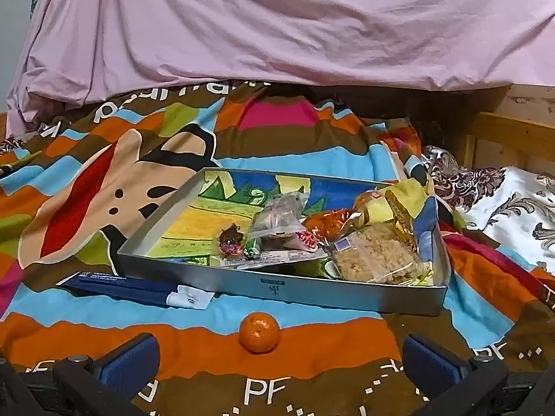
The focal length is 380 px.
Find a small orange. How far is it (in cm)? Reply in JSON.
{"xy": [259, 332], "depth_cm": 30.5}
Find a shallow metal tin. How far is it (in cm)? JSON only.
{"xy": [277, 289], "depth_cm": 36.8}
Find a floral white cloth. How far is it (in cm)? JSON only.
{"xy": [553, 221], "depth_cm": 35.3}
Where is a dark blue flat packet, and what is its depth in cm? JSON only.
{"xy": [136, 289], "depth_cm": 36.9}
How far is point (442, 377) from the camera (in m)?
0.10
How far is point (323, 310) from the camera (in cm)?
36.0
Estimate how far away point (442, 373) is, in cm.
9.7
